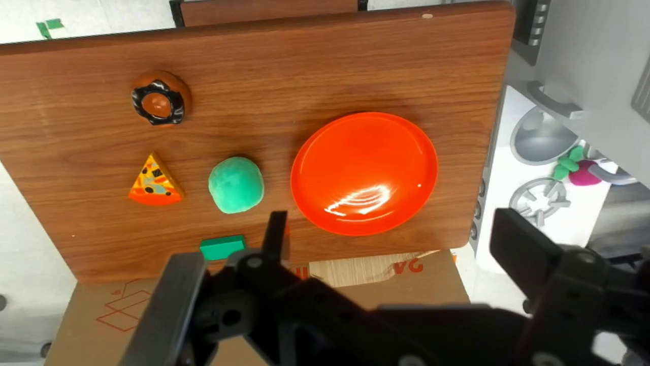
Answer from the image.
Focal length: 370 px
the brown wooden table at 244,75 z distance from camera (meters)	0.396
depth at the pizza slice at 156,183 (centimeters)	44.7
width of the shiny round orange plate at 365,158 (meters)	0.184
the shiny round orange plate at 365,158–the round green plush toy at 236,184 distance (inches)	6.3
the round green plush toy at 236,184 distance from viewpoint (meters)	0.410
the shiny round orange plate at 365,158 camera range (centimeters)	46.3
